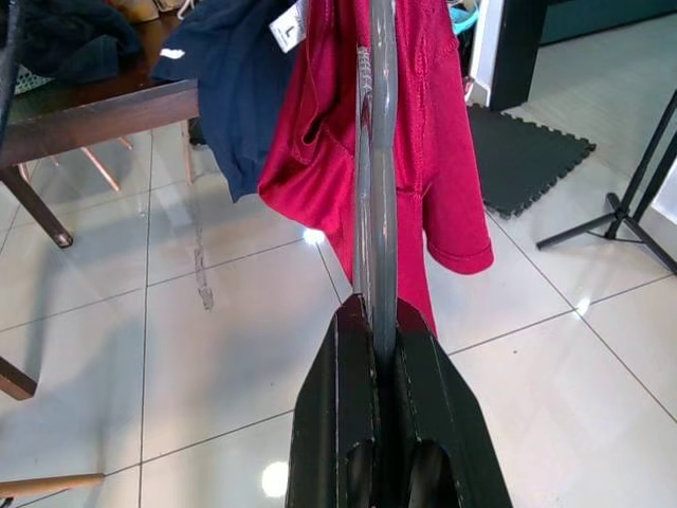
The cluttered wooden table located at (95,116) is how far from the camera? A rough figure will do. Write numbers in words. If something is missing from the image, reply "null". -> Twenty-six inches.
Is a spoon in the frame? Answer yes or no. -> No.
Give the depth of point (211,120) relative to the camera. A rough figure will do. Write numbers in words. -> Twenty-seven inches.
